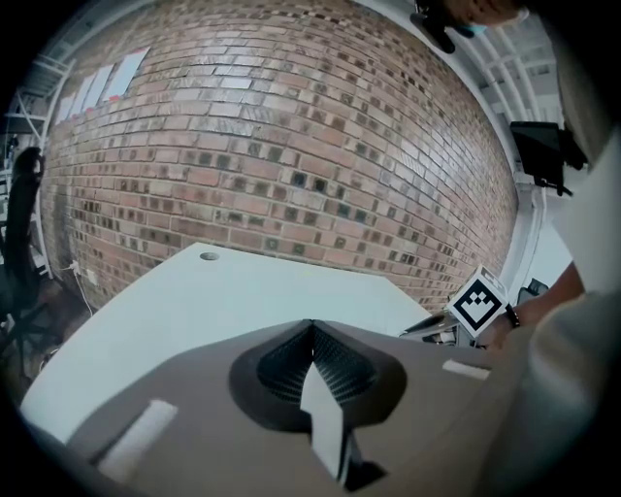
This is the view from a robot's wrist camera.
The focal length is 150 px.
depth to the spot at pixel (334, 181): 487 millimetres
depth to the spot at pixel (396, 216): 577 millimetres
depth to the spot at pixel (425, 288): 773 millimetres
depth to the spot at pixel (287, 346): 71 millimetres
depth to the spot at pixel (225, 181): 419 millimetres
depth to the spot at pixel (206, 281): 280 millimetres
